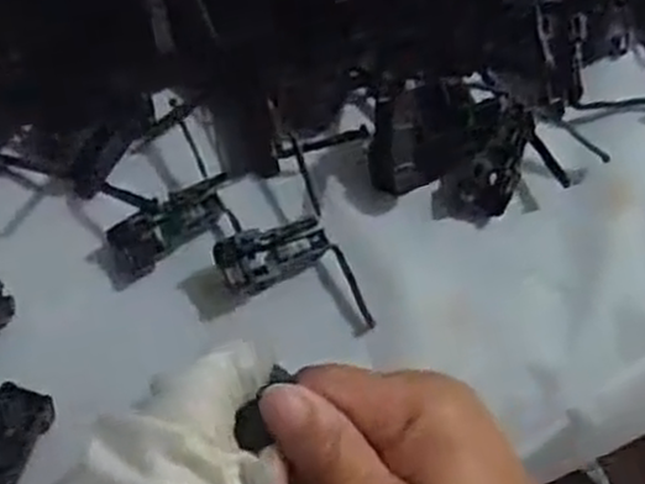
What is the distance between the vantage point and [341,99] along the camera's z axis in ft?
1.295

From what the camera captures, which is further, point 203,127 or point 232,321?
point 203,127

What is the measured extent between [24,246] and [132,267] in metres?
0.046

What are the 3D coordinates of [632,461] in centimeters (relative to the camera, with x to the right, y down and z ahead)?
(38.3, 27.2, 112.1)

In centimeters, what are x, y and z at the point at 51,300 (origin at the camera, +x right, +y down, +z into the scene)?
(-10.9, 2.4, 36.3)

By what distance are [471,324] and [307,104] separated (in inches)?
4.61

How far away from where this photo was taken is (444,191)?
385 mm

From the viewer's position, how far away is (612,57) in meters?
0.412

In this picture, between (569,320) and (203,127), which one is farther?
(203,127)

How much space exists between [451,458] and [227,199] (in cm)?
16.4

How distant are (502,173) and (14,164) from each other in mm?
204

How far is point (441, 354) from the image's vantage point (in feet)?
1.155

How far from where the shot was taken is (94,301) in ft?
1.197

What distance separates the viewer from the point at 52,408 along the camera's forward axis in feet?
1.100

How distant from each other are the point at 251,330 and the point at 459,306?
83 mm

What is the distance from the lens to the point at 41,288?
365 millimetres

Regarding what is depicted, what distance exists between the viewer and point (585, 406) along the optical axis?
35.9 centimetres

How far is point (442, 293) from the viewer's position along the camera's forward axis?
366 millimetres

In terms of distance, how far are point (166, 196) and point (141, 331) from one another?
0.057 meters

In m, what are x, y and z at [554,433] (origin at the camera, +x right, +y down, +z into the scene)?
(0.090, 0.075, 0.353)
